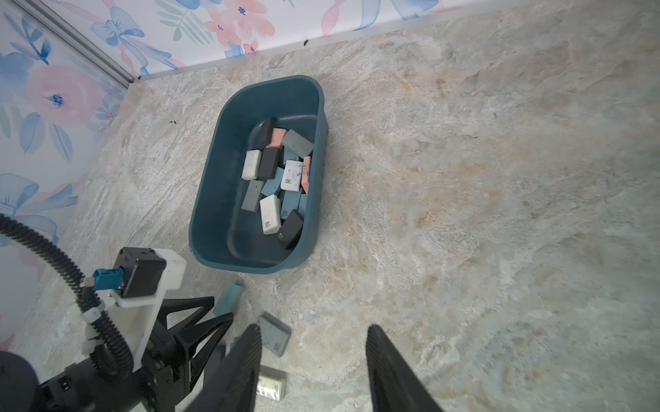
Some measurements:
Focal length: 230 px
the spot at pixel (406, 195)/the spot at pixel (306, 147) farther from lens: The spot at pixel (306, 147).
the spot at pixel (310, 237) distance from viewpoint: 10.1 inches.
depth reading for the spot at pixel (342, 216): 11.8 inches.
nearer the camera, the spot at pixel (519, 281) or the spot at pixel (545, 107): The spot at pixel (519, 281).
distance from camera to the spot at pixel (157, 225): 16.3 inches.
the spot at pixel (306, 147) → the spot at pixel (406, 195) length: 5.9 inches.
